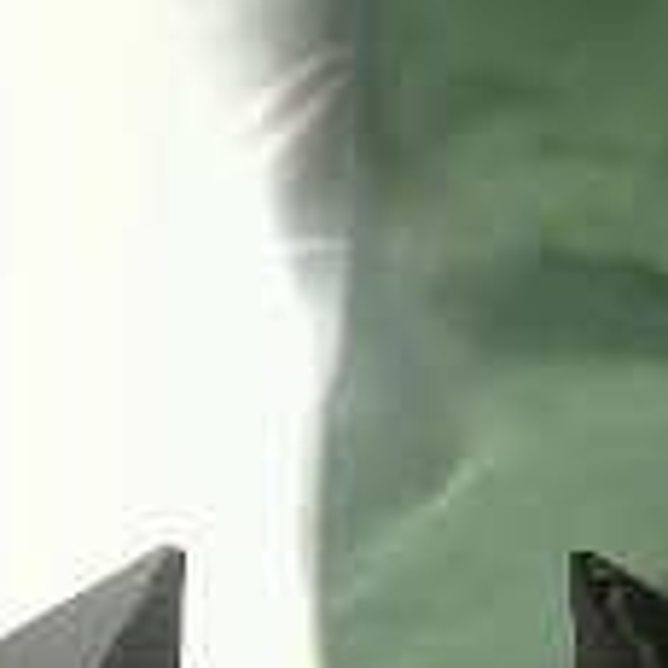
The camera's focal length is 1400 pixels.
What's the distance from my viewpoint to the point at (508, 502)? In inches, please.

Depth: 10.7 inches.

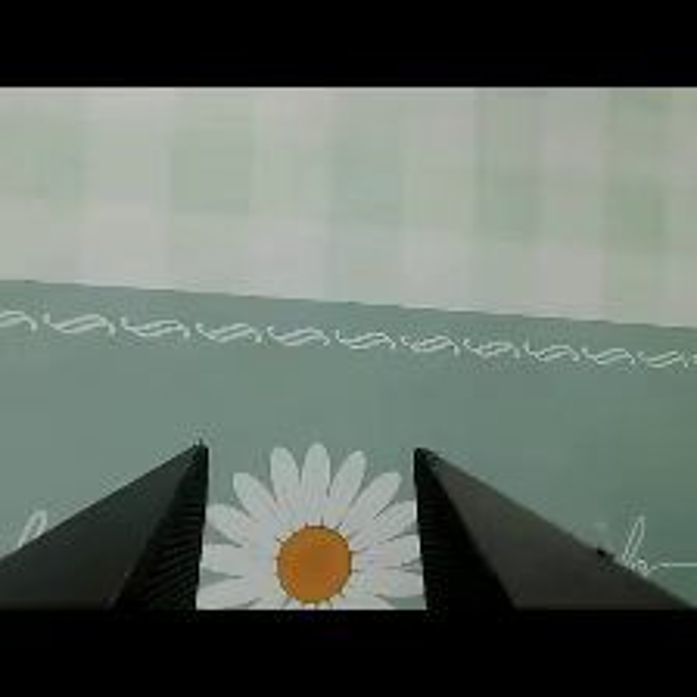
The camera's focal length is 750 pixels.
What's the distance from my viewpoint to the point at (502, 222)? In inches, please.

Depth: 15.4 inches.

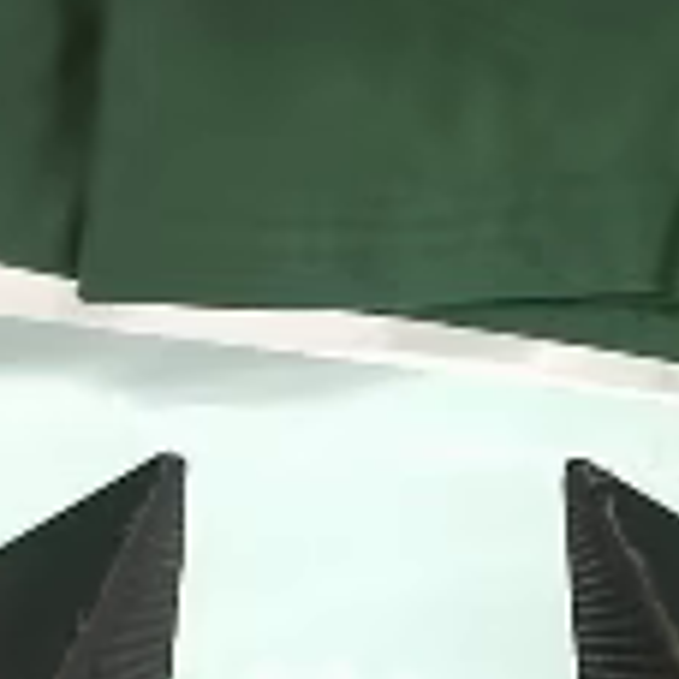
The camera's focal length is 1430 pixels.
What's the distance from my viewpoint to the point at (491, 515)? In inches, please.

Depth: 13.9 inches.

